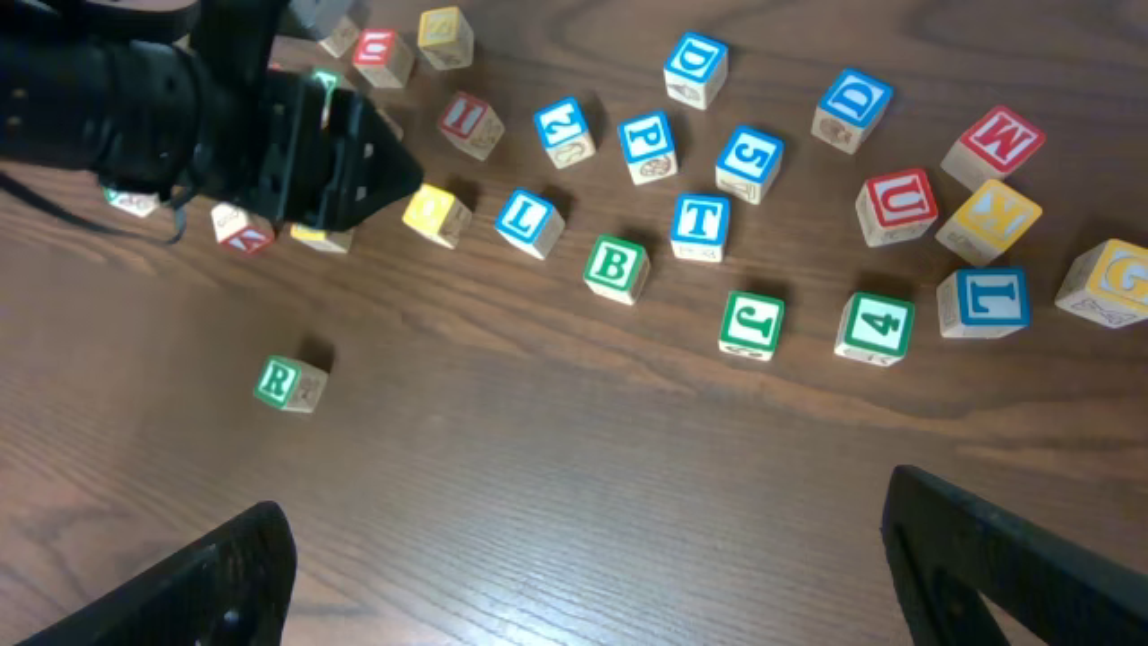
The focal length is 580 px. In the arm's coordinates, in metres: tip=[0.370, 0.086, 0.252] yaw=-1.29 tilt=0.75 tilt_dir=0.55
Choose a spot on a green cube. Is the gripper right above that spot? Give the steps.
Green cube: at (874, 331)
Spot straight below the gripper: (678, 503)
Error right in the image ≈ 0.107 m
Error up in the image ≈ 0.087 m
Image right, in the arm's axes = (cos(yaw), sin(yaw)) = (cos(-1.29), sin(-1.29)) = (0.277, -0.961)
Image up, in the arm's axes = (-sin(yaw), cos(yaw)) = (0.961, 0.277)
Move = error right × image right + error up × image up = 0.107 × (0.277, -0.961) + 0.087 × (0.961, 0.277) = (0.113, -0.079) m
New position = tip + move = (0.370, 0.086) + (0.113, -0.079) = (0.483, 0.007) m
Distance to move = √(0.113² + (-0.079)²) = 0.138 m
Lined up (within 0.02 m)? 0.138 ≥ 0.02, so no
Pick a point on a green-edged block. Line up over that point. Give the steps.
Green-edged block: at (616, 271)
Spot straight below the gripper: (678, 503)
Error right in the image ≈ -0.028 m
Error up in the image ≈ 0.131 m
Image right, in the arm's axes = (cos(yaw), sin(yaw)) = (cos(-1.29), sin(-1.29)) = (0.277, -0.961)
Image up, in the arm's axes = (-sin(yaw), cos(yaw)) = (0.961, 0.277)
Move = error right × image right + error up × image up = -0.028 × (0.277, -0.961) + 0.131 × (0.961, 0.277) = (0.118, 0.063) m
New position = tip + move = (0.370, 0.086) + (0.118, 0.063) = (0.488, 0.149) m
Distance to move = √(0.118² + 0.063²) = 0.134 m
Lined up before moving (within 0.02 m)? 0.134 ≥ 0.02, so no
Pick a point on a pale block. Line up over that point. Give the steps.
Pale block: at (695, 70)
Spot straight below the gripper: (678, 503)
Error right in the image ≈ 0.026 m
Error up in the image ≈ 0.257 m
Image right, in the arm's axes = (cos(yaw), sin(yaw)) = (cos(-1.29), sin(-1.29)) = (0.277, -0.961)
Image up, in the arm's axes = (-sin(yaw), cos(yaw)) = (0.961, 0.277)
Move = error right × image right + error up × image up = 0.026 × (0.277, -0.961) + 0.257 × (0.961, 0.277) = (0.254, 0.046) m
New position = tip + move = (0.370, 0.086) + (0.254, 0.046) = (0.624, 0.132) m
Distance to move = √(0.254² + 0.046²) = 0.258 m
Lined up before moving (within 0.02 m)? 0.258 ≥ 0.02, so no
